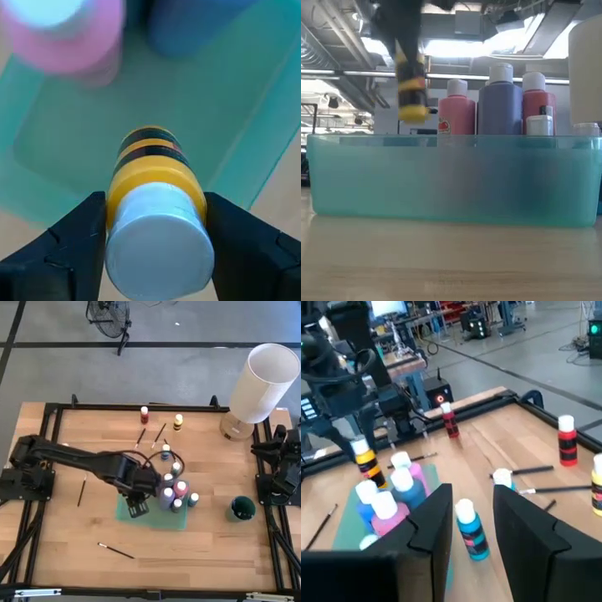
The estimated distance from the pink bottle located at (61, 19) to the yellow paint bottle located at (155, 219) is 6.6 cm.
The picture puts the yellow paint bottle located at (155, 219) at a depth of 7.5 cm.
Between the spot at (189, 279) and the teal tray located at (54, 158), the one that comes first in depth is the spot at (189, 279).
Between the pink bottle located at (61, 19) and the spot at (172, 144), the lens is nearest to the pink bottle located at (61, 19).
